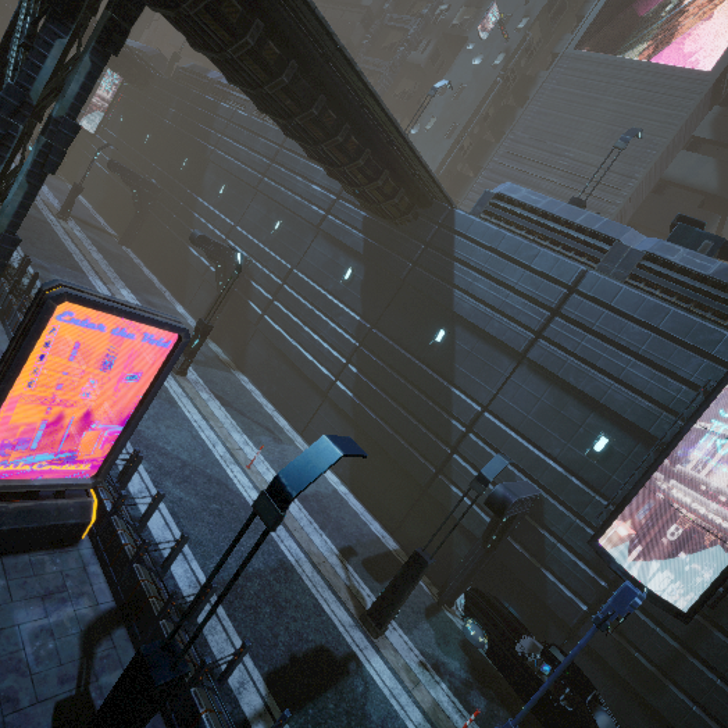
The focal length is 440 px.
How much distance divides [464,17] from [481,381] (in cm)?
3479

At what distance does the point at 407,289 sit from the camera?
18.9 m

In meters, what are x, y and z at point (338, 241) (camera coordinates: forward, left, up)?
(21.21, 1.26, 5.97)

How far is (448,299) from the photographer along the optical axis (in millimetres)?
17609

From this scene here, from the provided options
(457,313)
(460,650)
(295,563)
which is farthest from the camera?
(457,313)

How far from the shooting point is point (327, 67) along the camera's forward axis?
12177 mm

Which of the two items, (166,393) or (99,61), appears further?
(166,393)

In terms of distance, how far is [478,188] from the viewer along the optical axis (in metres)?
30.3

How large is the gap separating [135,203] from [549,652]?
32.9 m

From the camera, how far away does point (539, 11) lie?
1266 inches

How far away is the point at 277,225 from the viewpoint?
2367cm

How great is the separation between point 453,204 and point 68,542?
16.9 metres

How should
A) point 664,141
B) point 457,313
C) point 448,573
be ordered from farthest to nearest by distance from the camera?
point 664,141 → point 457,313 → point 448,573

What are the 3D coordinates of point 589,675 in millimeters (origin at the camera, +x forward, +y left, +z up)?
(13347, -6473, -8935)

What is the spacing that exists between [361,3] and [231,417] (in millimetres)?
39620

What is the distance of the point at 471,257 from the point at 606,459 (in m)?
8.51

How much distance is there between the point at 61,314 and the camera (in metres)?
16.5

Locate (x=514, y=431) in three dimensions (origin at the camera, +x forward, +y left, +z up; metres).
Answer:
(15.83, -5.26, -2.32)

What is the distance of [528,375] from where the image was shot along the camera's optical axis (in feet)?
51.6

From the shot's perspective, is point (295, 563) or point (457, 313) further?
point (457, 313)

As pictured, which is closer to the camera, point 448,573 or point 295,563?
point 295,563

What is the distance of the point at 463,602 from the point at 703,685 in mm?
6074

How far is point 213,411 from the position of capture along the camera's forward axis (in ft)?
56.3
